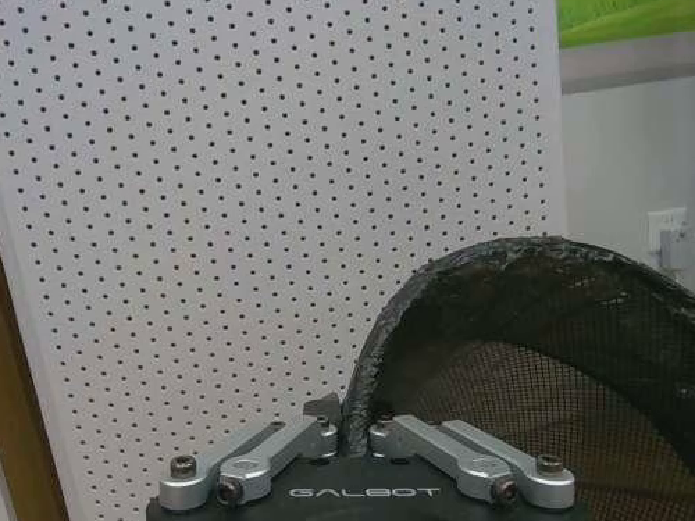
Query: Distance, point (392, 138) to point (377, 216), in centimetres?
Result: roughly 7.3 centimetres
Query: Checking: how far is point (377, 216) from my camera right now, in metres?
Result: It's 0.525 metres away.
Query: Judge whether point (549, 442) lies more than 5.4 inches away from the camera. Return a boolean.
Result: True
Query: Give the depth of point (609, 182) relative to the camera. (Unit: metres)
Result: It's roughly 1.147 metres from the lens.
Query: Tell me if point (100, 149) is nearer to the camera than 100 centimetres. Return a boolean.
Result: True
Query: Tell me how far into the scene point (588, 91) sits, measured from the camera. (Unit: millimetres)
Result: The depth is 1112 millimetres.
